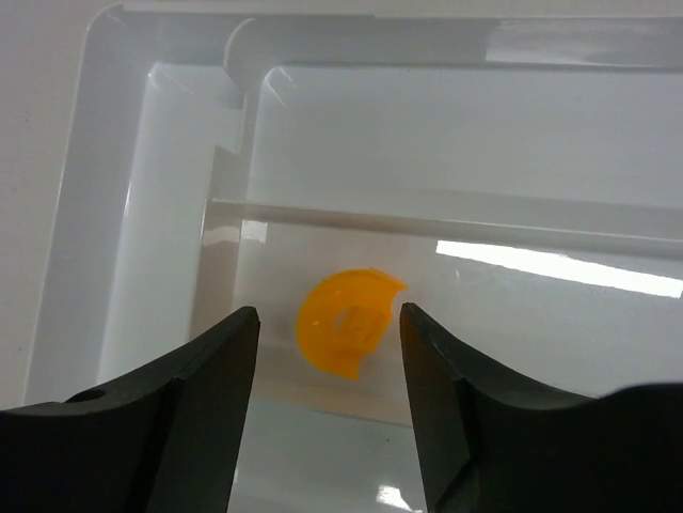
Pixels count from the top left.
Input: Not the pixel distance, the real one: how far is point (308, 468) from point (383, 119) in cm? Leave out the unit.
Output: 16.8
Input: Is point (506, 218) further back in the scene than the white tray at (160, 75)?
Output: No.
Input: How far would I have to move to get from the round orange lego at (347, 321) to point (372, 127) in a straight line in cm? Leave out the unit.
Output: 9.2
